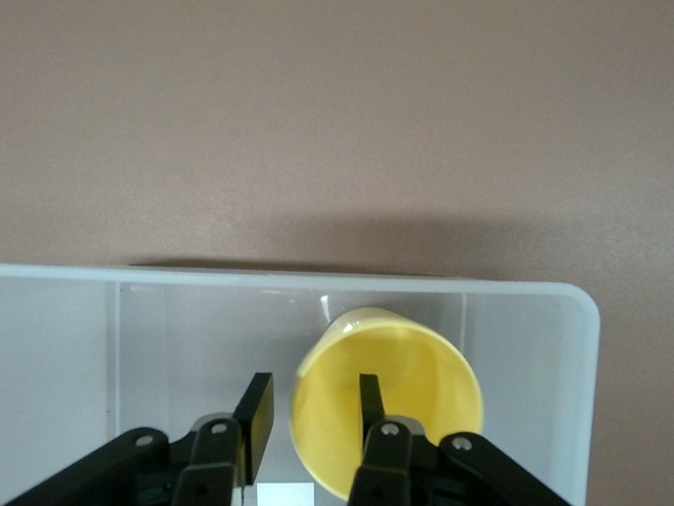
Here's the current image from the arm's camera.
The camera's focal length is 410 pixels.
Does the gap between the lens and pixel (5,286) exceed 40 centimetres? No.
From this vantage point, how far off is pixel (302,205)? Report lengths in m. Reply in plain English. From the lens, pixel (302,205) is about 0.243 metres away.
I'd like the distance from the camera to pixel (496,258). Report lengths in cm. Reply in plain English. In camera coordinates, pixel (496,258) has a depth of 24.5 centimetres.
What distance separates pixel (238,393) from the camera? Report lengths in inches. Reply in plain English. Measured from the camera, pixel (238,393) is 9.8 inches away.
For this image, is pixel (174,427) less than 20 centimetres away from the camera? No.
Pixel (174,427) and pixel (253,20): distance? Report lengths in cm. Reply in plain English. The actual distance between pixel (174,427) and pixel (253,20) is close to 24.9 centimetres.
